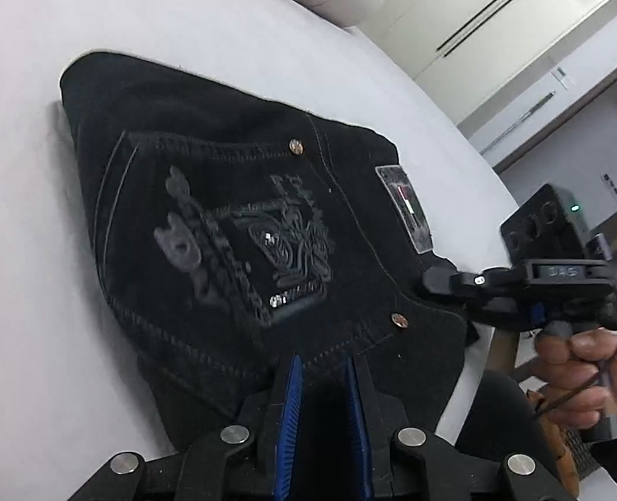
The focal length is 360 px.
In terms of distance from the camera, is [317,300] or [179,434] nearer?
[179,434]

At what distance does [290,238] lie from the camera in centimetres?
16.0

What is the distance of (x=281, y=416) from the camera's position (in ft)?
0.268

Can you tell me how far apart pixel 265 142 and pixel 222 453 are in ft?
0.498

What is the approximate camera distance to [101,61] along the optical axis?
0.140m

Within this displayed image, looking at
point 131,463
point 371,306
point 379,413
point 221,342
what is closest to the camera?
point 131,463

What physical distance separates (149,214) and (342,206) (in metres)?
0.110

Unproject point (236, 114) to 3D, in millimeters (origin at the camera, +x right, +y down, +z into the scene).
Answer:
(-38, -71, 176)

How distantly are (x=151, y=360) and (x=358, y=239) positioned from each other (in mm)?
124

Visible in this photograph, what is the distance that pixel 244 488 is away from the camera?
0.061m

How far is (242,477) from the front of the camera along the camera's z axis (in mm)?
64

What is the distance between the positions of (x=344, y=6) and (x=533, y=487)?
1101 millimetres

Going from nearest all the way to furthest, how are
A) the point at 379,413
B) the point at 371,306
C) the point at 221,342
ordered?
the point at 379,413 < the point at 221,342 < the point at 371,306

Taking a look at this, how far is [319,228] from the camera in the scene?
17.7 centimetres

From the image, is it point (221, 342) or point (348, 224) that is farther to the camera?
point (348, 224)

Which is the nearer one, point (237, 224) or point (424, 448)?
point (424, 448)

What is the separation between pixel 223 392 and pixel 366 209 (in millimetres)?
139

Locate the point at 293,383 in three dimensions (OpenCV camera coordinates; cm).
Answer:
(-0.5, 3.9, 10.0)

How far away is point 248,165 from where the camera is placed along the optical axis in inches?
6.50

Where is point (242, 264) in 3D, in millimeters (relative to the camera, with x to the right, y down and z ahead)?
(-25, 5, 135)

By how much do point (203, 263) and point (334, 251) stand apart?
0.236ft

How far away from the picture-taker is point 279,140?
0.189 meters

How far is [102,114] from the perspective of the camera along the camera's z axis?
0.124 meters
